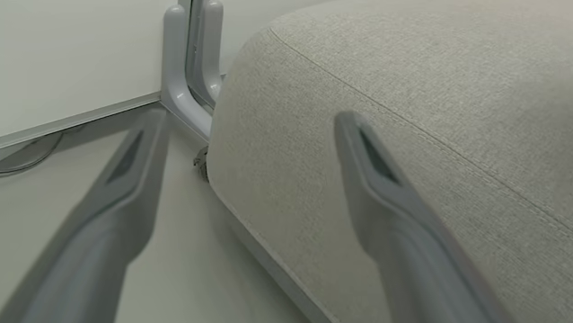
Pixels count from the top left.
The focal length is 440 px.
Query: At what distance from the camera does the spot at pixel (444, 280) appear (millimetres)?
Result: 65 mm
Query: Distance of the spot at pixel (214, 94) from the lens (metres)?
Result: 0.808 m
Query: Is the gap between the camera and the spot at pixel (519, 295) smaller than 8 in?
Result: no
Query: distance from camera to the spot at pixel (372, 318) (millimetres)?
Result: 408 mm
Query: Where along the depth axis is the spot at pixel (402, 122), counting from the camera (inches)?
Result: 14.0 in
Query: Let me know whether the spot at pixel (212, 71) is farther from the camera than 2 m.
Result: no
